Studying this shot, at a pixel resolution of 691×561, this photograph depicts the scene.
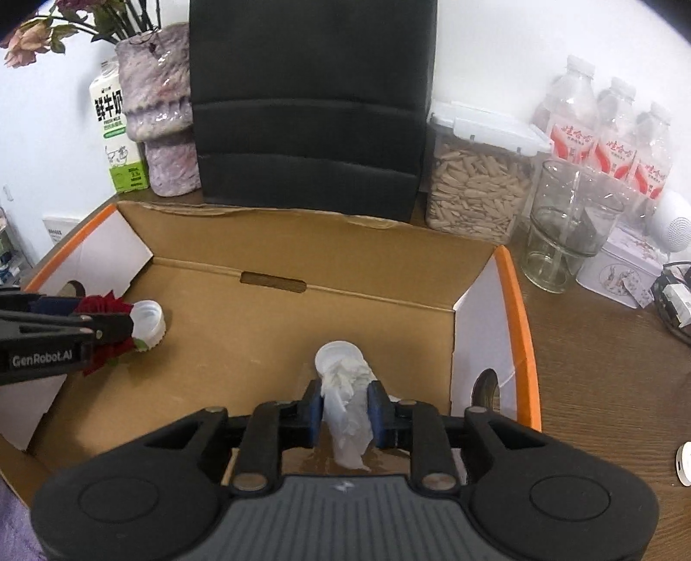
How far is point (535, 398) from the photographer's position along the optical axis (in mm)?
116

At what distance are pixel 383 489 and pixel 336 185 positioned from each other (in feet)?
0.988

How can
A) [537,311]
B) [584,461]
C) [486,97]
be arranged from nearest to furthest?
[584,461] → [537,311] → [486,97]

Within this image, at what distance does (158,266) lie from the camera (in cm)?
27.5

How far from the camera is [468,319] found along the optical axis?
20.9 cm

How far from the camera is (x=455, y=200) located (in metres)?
0.291

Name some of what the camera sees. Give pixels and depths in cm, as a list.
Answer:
- white cap (149, 321): 21.1 cm

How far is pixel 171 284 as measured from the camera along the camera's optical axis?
0.259 meters

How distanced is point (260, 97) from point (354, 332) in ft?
0.818

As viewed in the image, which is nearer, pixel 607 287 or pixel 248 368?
pixel 248 368

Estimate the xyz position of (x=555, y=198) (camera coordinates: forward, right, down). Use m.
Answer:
(0.245, 0.199, -0.108)

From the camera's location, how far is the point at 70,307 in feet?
0.547

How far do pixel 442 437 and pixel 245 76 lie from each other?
34.3 cm

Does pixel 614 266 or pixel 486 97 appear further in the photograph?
pixel 486 97

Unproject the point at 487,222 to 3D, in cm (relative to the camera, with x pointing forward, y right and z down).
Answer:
(29.6, 14.4, -9.2)

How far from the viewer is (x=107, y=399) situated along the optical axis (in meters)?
0.179

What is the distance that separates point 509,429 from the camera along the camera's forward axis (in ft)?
0.251

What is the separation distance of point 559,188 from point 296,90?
26.7cm
